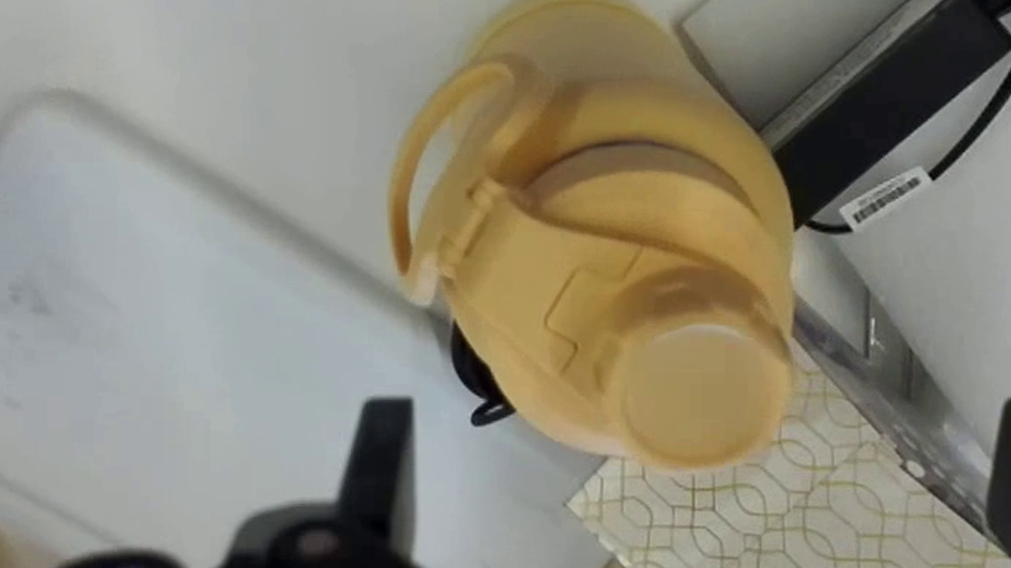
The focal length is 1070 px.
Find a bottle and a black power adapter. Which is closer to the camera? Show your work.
Bottle: at (608, 212), depth ≈ 22.3 cm
Black power adapter: at (886, 104), depth ≈ 37.8 cm
Depths: 22.3 < 37.8
Closer to the camera: bottle
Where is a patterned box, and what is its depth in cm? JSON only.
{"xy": [798, 549], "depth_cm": 38.2}
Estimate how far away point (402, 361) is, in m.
0.492
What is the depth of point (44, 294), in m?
0.478
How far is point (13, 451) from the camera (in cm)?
50.9
